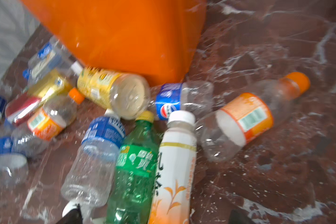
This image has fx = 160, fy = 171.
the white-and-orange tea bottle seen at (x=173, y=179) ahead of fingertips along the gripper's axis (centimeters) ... 8.5
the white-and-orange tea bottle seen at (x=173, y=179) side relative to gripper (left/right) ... right
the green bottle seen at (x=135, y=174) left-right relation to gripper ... left
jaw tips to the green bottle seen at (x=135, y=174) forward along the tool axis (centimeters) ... 10.2
